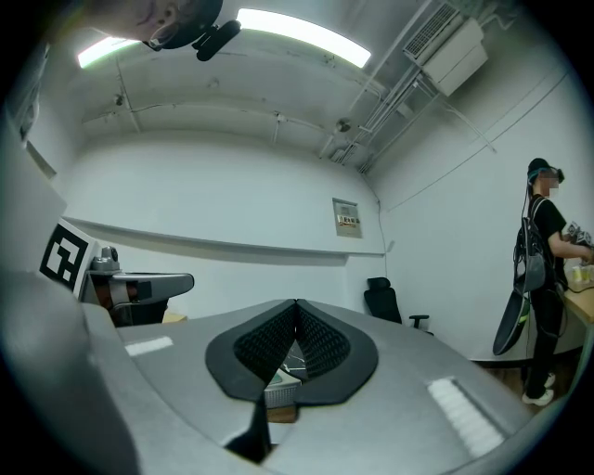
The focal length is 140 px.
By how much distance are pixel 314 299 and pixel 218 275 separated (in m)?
1.000

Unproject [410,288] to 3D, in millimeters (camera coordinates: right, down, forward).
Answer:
(1420, 701, 1415)

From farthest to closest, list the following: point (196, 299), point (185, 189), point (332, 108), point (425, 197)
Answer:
point (332, 108) → point (425, 197) → point (185, 189) → point (196, 299)

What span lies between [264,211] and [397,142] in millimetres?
2271

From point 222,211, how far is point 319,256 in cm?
115.7

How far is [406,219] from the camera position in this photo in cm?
159.6

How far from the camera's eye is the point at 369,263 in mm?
1708

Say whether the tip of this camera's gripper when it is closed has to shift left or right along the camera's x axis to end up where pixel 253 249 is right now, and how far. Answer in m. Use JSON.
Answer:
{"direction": "left", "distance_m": 0.446}

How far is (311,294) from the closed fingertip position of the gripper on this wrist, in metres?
1.461

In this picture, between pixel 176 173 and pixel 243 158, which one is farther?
pixel 243 158

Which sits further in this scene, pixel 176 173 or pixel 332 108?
pixel 332 108

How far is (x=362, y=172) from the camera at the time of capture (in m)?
2.290

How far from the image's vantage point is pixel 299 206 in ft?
5.141

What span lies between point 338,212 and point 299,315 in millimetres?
1816

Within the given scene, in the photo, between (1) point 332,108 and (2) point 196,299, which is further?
(1) point 332,108

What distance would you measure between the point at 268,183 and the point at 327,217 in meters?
0.798

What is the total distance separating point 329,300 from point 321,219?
3.072 feet

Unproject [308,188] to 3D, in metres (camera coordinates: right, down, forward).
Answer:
(0.130, -0.556, 1.713)

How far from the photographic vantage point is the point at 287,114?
148.0cm

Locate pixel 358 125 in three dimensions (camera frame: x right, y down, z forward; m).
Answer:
(0.824, -1.463, 1.541)

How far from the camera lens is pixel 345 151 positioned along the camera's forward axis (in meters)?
1.939

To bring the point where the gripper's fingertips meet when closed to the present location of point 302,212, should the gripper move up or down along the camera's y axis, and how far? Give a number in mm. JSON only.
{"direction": "up", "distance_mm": 276}

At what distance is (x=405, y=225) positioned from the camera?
5.300 ft

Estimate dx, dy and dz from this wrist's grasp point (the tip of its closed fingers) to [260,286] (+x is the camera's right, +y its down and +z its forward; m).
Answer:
(-0.360, 0.466, 1.171)

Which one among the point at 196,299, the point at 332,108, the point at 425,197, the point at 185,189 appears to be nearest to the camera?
the point at 196,299

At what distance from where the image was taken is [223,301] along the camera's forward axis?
3.629ft

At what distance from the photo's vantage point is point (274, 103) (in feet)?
4.573
